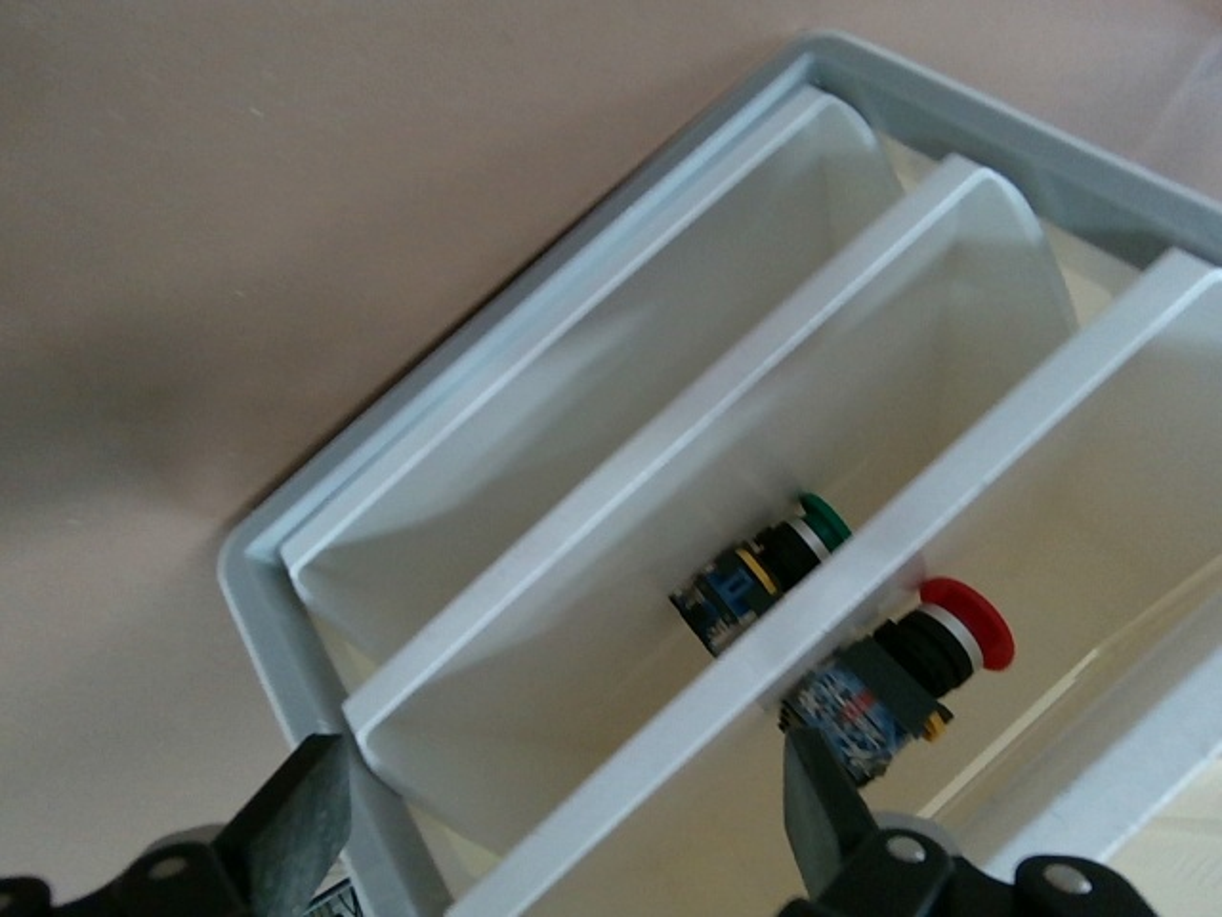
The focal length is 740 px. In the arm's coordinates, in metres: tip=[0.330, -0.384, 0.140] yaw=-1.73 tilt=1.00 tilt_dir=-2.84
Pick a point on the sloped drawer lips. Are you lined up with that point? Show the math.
Sloped drawer lips: pixel (655, 742)
Going straight down, the gripper lands at: (321, 358)
Gap right in the image ≈ 0.019 m
Gap up in the image ≈ -0.017 m
Image right, in the arm's axes = (cos(yaw), sin(yaw)) = (cos(-1.73), sin(-1.73)) = (-0.159, -0.987)
Image up, in the arm's axes = (-sin(yaw), cos(yaw)) = (0.987, -0.159)
Move = gap right × image right + gap up × image up = 0.019 × (-0.159, -0.987) + (-0.017) × (0.987, -0.159) = (-0.020, -0.016) m
New position = tip + move = (0.330, -0.384) + (-0.020, -0.016) = (0.310, -0.400) m
Length of the move = √((-0.020)² + (-0.016)²) = 0.026 m
Lined up (within 0.02 m)? 0.026 ≥ 0.02, so no
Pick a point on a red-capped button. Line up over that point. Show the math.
Red-capped button: pixel (949, 619)
Going straight down, the gripper lands at: (321, 358)
Gap right in the image ≈ 0.134 m
Gap up in the image ≈ -0.065 m
Image right, in the arm's axes = (cos(yaw), sin(yaw)) = (cos(-1.73), sin(-1.73)) = (-0.159, -0.987)
Image up, in the arm's axes = (-sin(yaw), cos(yaw)) = (0.987, -0.159)
Move = gap right × image right + gap up × image up = 0.134 × (-0.159, -0.987) + (-0.065) × (0.987, -0.159) = (-0.085, -0.122) m
New position = tip + move = (0.330, -0.384) + (-0.085, -0.122) = (0.245, -0.506) m
Length of the move = √((-0.085)² + (-0.122)²) = 0.149 m
Lined up to begin with (within 0.02 m)? 0.149 ≥ 0.02, so no
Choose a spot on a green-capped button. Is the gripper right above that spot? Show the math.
Green-capped button: pixel (764, 566)
Going straight down, the gripper lands at: (321, 358)
Gap right in the image ≈ 0.104 m
Gap up in the image ≈ -0.081 m
Image right, in the arm's axes = (cos(yaw), sin(yaw)) = (cos(-1.73), sin(-1.73)) = (-0.159, -0.987)
Image up, in the arm's axes = (-sin(yaw), cos(yaw)) = (0.987, -0.159)
Move = gap right × image right + gap up × image up = 0.104 × (-0.159, -0.987) + (-0.081) × (0.987, -0.159) = (-0.096, -0.090) m
New position = tip + move = (0.330, -0.384) + (-0.096, -0.090) = (0.234, -0.474) m
Length of the move = √((-0.096)² + (-0.090)²) = 0.132 m
Lined up (within 0.02 m)? 0.132 ≥ 0.02, so no
